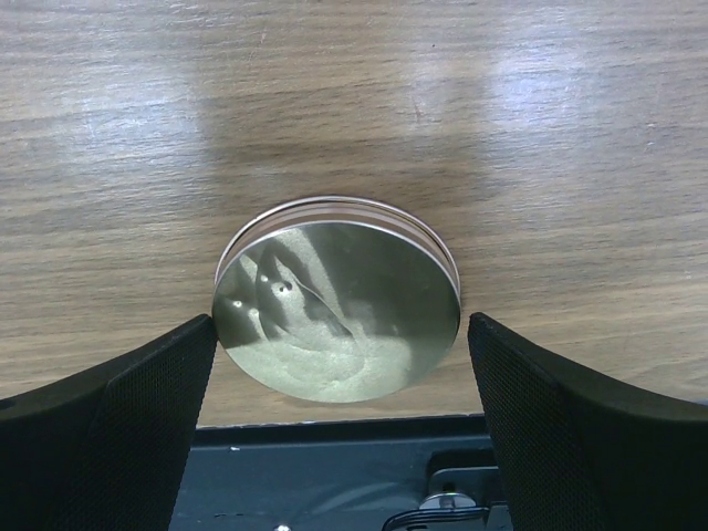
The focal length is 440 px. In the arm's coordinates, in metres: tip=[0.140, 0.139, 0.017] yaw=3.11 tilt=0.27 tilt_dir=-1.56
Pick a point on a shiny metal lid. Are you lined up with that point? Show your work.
Shiny metal lid: at (335, 309)
Going straight down, the gripper lands at: (339, 325)
Offset right in the picture ≈ 0.000 m
Offset up in the picture ≈ 0.012 m
Picture right, in the arm's axes = (cos(yaw), sin(yaw)) = (cos(3.11), sin(3.11)) = (-1.000, 0.032)
Picture up, in the arm's axes = (-sin(yaw), cos(yaw)) = (-0.032, -1.000)
Move = offset right × picture right + offset up × picture up = 0.000 × (-1.000, 0.032) + 0.012 × (-0.032, -1.000) = (0.000, -0.012) m
Target = tip + move = (0.140, 0.139) + (0.000, -0.012) = (0.140, 0.127) m
Distance to move = √(0.000² + (-0.012)²) = 0.012 m
Lined up (within 0.02 m)? 0.012 < 0.02, so yes
